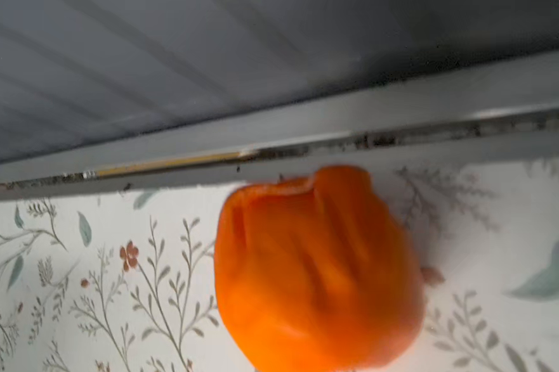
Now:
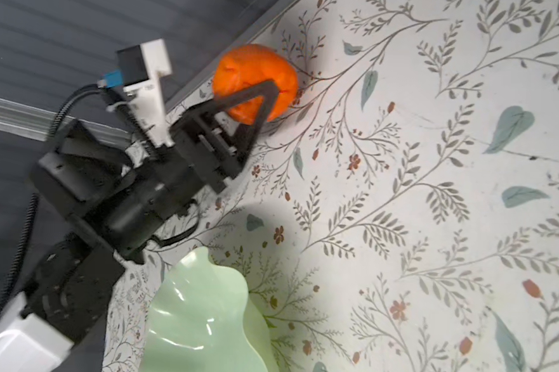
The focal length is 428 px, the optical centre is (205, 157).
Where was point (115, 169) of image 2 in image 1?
out of view
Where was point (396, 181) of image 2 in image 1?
out of view
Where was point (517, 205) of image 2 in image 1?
out of view
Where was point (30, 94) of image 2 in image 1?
out of view
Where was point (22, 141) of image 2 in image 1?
out of view
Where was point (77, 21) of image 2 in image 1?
out of view
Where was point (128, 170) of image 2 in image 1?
out of view
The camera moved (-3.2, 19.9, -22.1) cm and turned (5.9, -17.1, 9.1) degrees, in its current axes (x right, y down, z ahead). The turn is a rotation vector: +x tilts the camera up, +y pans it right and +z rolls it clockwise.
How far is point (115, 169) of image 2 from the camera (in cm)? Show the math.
Same point in image 1: out of view, so can't triangulate
Depth by eye: about 38.7 cm
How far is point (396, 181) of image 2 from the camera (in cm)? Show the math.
Same point in image 1: out of view, so can't triangulate
Depth by eye: about 32.0 cm
